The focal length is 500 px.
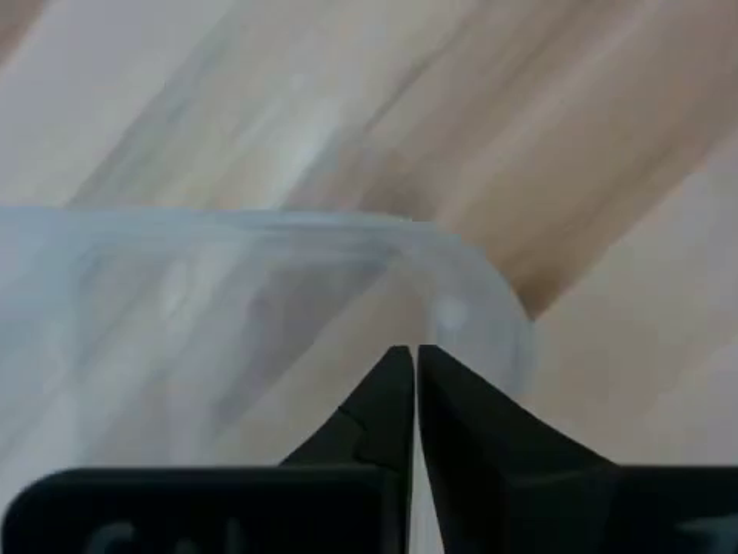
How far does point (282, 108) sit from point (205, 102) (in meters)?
0.024

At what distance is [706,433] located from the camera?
0.149 metres

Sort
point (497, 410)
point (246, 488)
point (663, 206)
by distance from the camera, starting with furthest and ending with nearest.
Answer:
point (663, 206), point (497, 410), point (246, 488)

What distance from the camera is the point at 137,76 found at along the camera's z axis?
0.153m

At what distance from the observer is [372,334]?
155mm

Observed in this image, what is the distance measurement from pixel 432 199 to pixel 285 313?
2.26 inches

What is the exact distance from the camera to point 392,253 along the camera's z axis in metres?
0.152

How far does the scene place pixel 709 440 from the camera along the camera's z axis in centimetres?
15.0

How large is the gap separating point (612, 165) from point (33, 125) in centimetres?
17.9

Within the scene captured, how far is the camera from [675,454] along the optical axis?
15.1 centimetres

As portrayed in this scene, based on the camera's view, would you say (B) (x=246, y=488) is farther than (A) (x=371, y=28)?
No

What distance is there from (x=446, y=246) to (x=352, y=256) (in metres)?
0.029

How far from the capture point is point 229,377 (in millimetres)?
160

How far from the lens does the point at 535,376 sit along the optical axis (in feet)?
0.498

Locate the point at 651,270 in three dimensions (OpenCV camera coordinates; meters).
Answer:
(0.083, -0.002, 0.146)

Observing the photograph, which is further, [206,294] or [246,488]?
[206,294]

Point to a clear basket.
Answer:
[179,322]

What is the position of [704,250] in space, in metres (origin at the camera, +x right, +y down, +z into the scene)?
(0.098, -0.008, 0.144)
